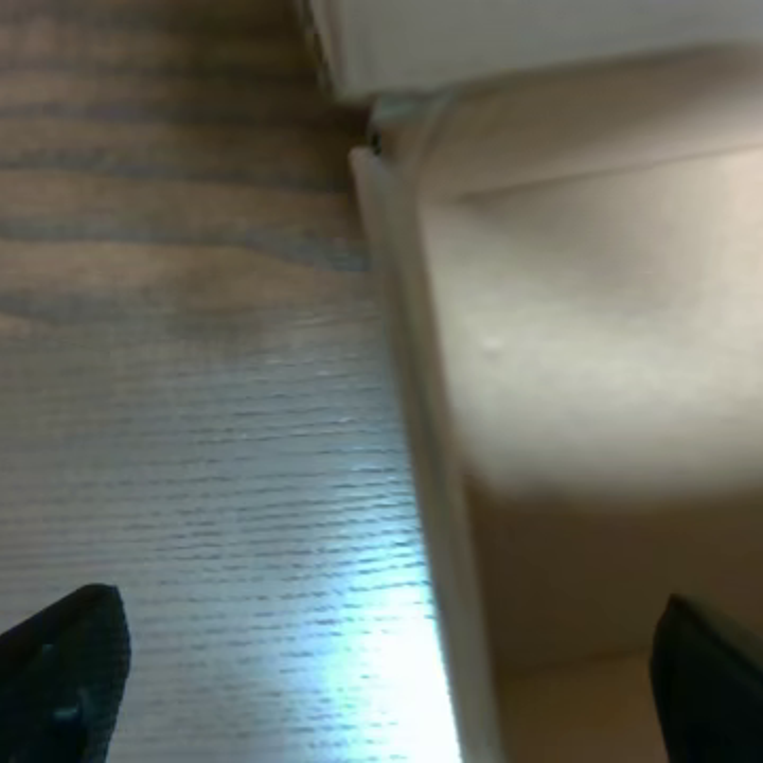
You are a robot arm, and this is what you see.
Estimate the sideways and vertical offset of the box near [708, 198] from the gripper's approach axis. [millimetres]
The alignment correction needed for the box near [708, 198] in the gripper's frame is 80 mm to the right and 38 mm up.
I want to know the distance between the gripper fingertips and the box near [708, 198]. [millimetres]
Right now, the box near [708, 198] is 135 mm from the gripper tips.
